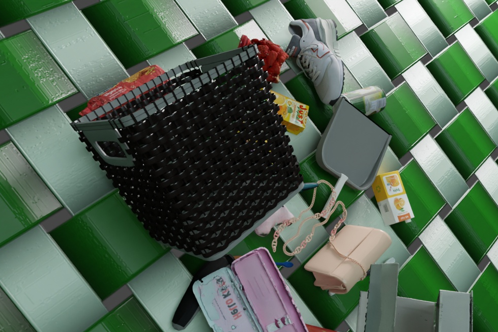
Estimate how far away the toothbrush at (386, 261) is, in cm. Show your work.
Edges: (328, 294), (395, 258)
Physical size across the line of sight ≈ 16.3 cm
Size in the image = sqrt((395 - 328)^2 + (294 - 258)^2) = 76 px
Focal length ≈ 470 px
Distance = focal length * physical size / size in the image = 470 * 16.3 / 76 = 100.8 cm
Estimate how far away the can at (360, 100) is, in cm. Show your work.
Edges: (340, 96), (386, 102)
Physical size across the line of sight ≈ 11.1 cm
Size in the image = sqrt((386 - 340)^2 + (102 - 96)^2) = 46 px
Distance = focal length * physical size / size in the image = 470 * 11.1 / 46 = 113.4 cm
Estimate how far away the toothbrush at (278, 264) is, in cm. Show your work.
Edges: (232, 257), (293, 265)
Physical size across the line of sight ≈ 12.1 cm
Size in the image = sqrt((293 - 232)^2 + (265 - 257)^2) = 62 px
Distance = focal length * physical size / size in the image = 470 * 12.1 / 62 = 91.7 cm
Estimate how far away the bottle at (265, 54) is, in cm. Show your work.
Edges: (241, 36), (278, 80)
Physical size across the line of sight ≈ 12.5 cm
Size in the image = sqrt((278 - 241)^2 + (80 - 36)^2) = 57 px
Distance = focal length * physical size / size in the image = 470 * 12.5 / 57 = 103.1 cm
